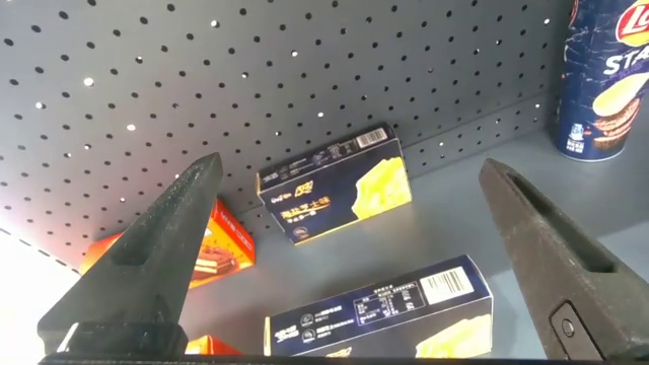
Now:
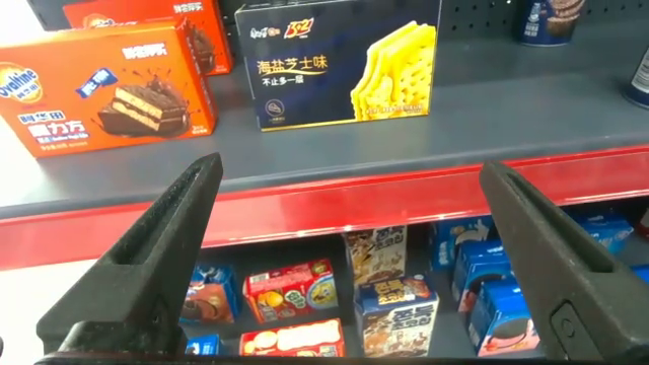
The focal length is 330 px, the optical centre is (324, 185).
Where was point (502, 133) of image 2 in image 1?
out of view
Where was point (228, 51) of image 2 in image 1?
[247, 246]
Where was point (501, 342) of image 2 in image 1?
out of view
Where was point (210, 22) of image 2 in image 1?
[223, 239]
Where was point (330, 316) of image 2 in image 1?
out of view
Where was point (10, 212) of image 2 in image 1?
out of view
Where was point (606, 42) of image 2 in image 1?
out of view
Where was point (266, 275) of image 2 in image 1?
out of view
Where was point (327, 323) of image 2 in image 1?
out of view
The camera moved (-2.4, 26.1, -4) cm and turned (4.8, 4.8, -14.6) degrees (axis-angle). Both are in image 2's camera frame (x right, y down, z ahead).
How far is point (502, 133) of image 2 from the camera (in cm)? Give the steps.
In image 1: out of view, so can't triangulate
Estimated depth ≈ 28.3 cm
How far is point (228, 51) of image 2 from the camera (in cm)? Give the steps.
In image 1: (247, 246)
Lens distortion: small
With the camera's turn undone = (247, 246) rotated by (-4.8, -4.8, 14.6) degrees = (199, 251)
Disparity in y = 251 − 51 = 200 px
Pixels from centre = 251 − 185 = 66 px
Depth = (focal length × move down − pixels from centre × move ahead) ÷ disparity = (330 × 26.1 − 66 × (-4)) ÷ 200 = (8613 − (-264)) ÷ 200 = 8877 ÷ 200 = 44.4 cm
